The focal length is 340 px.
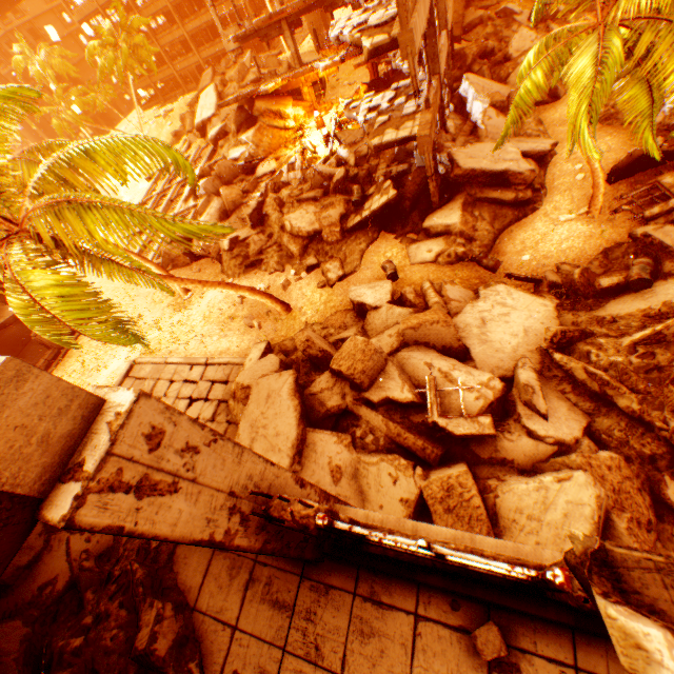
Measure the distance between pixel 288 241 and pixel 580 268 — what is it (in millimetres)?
12453

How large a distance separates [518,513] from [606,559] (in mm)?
6861

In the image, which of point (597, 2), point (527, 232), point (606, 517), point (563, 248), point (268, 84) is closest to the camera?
point (606, 517)

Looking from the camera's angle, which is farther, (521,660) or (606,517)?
(606,517)

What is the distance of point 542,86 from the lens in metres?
7.92

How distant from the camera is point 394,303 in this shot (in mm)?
12992

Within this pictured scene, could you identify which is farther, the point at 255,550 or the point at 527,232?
the point at 527,232

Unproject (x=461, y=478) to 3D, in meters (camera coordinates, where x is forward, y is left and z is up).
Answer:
(7.04, -2.61, -2.96)

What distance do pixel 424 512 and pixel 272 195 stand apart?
16.8 metres

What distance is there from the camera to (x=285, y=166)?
69.4 feet

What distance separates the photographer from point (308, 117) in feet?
83.3

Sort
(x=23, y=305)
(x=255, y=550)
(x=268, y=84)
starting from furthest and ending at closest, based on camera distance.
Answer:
(x=268, y=84) > (x=23, y=305) > (x=255, y=550)

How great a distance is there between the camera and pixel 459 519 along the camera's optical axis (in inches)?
265

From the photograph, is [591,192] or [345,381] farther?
[591,192]

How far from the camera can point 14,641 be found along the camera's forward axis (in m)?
3.26

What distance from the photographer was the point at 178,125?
46.9 m

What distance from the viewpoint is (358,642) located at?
285cm

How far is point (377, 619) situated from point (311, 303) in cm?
1278

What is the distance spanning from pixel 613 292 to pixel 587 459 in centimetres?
647

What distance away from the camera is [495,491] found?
22.6ft

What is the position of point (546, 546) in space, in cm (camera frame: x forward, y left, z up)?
(617, -383, -383)

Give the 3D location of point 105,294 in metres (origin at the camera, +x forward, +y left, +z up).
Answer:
(24.52, 16.82, 3.10)

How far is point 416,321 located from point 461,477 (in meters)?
4.41
